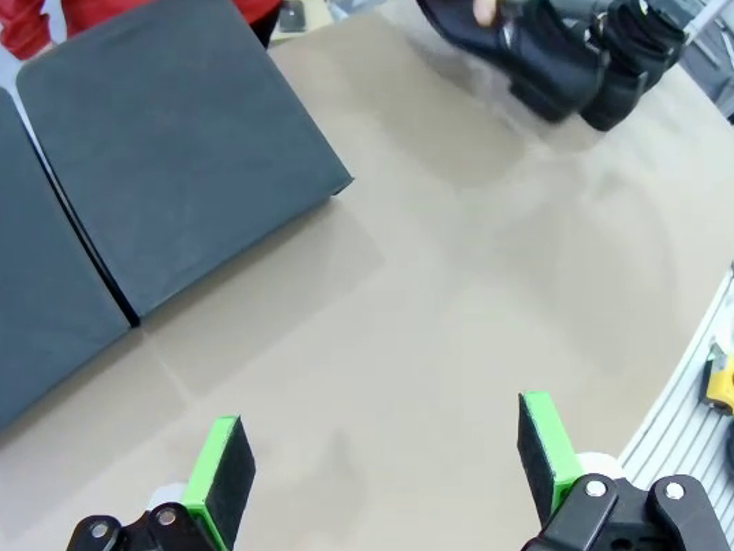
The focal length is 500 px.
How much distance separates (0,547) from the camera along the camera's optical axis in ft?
0.989

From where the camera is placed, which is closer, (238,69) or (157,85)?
(157,85)

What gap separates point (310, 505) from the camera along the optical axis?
0.382m

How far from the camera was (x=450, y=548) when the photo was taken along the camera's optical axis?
0.391m

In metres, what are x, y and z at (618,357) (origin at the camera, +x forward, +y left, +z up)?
(0.495, -0.277, -0.091)

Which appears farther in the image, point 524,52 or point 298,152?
point 524,52

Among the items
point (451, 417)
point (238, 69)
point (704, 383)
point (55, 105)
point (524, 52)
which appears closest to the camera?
point (55, 105)

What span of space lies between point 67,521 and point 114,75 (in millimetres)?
377

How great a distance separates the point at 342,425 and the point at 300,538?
0.342ft

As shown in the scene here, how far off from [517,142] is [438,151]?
11.0 cm

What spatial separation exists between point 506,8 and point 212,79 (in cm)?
31.4

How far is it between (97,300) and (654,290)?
590 millimetres

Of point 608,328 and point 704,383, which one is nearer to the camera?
point 608,328

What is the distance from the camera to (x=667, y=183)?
61.3 cm

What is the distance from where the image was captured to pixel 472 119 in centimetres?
56.2

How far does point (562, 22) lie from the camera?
455 mm

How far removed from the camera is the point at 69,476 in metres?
0.343

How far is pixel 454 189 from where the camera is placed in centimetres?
52.0

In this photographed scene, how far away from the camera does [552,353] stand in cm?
47.9

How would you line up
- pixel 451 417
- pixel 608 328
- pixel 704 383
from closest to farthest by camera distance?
1. pixel 451 417
2. pixel 608 328
3. pixel 704 383

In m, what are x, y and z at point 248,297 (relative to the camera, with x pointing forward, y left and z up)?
(0.433, 0.106, -0.019)

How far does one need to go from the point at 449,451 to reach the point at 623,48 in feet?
1.949

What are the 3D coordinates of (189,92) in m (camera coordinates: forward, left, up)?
(0.381, 0.150, 0.154)
